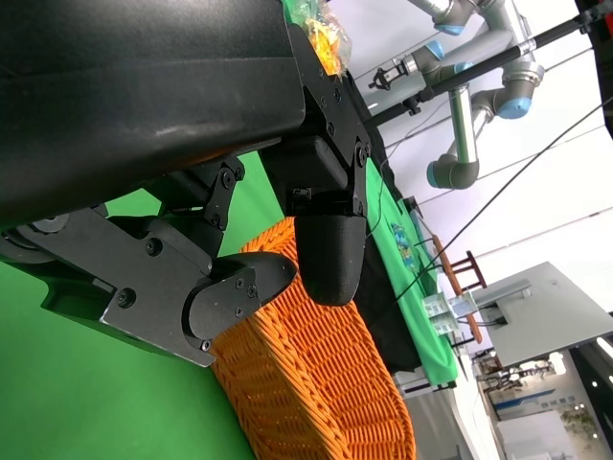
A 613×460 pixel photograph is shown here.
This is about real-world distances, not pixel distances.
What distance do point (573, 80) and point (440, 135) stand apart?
60.7 centimetres

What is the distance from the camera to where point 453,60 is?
4.339 ft

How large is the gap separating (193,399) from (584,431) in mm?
6172

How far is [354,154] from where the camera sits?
0.140m

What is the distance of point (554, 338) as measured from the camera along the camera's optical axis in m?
1.179

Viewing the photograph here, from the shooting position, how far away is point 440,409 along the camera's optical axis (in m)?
1.012

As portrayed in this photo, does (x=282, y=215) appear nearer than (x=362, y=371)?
No

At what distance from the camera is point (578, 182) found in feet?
5.938

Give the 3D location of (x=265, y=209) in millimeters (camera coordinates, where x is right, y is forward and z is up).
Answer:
(-66, 531, 31)

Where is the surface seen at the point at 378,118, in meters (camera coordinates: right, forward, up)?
(0.143, 0.813, 0.244)

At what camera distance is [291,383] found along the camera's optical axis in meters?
0.251

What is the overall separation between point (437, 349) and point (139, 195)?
819 millimetres

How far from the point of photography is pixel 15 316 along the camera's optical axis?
0.199 m

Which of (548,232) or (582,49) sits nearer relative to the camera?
(582,49)

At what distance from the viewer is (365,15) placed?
5.330ft

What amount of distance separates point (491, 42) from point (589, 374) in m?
4.810

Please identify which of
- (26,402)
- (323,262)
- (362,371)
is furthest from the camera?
(362,371)

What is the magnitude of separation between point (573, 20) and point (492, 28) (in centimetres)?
85.0

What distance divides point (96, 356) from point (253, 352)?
0.102 meters

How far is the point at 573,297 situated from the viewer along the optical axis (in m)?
1.288

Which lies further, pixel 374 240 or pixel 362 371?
pixel 374 240

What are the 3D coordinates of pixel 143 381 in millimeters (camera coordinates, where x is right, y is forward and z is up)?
(-113, 248, -100)

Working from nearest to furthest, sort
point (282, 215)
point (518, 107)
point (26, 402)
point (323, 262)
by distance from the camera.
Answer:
point (323, 262) < point (26, 402) < point (282, 215) < point (518, 107)
